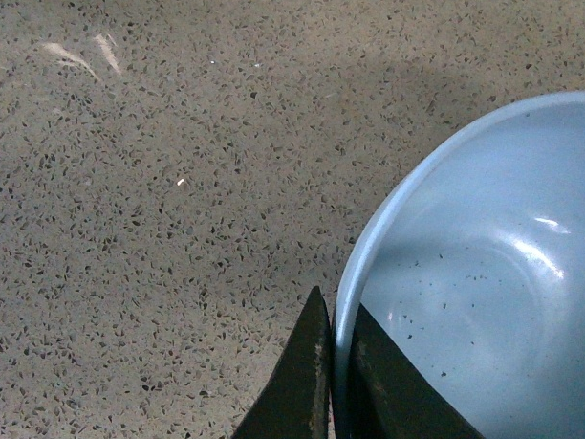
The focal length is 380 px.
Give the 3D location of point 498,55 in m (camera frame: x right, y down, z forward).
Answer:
(0.102, -0.081, 0.187)

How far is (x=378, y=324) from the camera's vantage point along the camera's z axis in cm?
8.2

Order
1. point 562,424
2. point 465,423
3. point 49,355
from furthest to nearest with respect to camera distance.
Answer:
1. point 49,355
2. point 562,424
3. point 465,423

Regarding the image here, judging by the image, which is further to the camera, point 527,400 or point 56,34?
point 56,34

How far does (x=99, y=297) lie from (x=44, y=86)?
0.324 ft

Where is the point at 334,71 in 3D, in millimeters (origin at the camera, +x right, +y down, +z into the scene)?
(20, -70, 180)

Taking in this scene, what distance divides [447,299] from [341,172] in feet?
0.230

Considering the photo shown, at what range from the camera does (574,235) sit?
126mm

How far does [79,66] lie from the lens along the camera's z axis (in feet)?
0.567

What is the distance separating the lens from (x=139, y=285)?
0.511ft

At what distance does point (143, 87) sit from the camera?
0.566 feet

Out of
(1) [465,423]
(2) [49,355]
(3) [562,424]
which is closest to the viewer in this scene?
(1) [465,423]

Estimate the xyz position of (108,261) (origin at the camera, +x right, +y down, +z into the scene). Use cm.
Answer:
(-7.6, 1.7, 15.7)

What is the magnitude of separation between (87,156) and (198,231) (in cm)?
5.9

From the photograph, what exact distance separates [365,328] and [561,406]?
9.5 centimetres

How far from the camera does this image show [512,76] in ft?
0.608

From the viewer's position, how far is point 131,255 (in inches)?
6.22

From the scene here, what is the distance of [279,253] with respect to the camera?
0.162 metres

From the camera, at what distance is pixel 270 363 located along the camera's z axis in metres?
0.153

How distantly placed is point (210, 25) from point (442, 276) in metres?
0.152

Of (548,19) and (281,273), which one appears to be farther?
(548,19)

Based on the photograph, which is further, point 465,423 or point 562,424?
point 562,424

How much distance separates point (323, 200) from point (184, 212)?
6.0 centimetres
